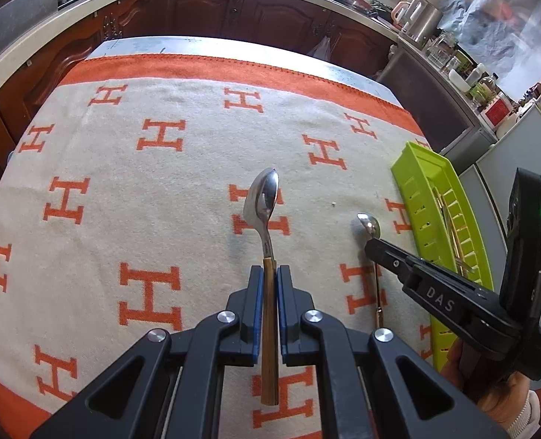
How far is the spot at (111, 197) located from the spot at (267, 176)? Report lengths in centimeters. About 12.9 cm, straight-line.
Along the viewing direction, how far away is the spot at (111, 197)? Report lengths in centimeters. 15.3 cm.
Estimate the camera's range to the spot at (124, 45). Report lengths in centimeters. Around 25.6 cm.
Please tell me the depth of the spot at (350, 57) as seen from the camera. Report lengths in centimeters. Around 84.3 cm.
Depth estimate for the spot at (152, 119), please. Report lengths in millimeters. Close to 197 mm.
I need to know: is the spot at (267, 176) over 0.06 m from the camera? yes
